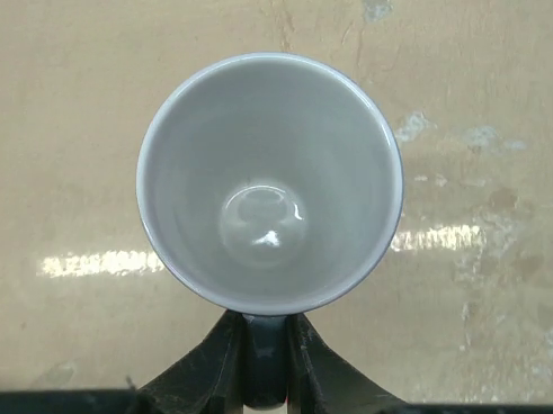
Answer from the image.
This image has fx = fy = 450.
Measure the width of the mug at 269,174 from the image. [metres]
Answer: About 0.066 m across.
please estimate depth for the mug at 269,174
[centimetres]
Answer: 14.4 cm.
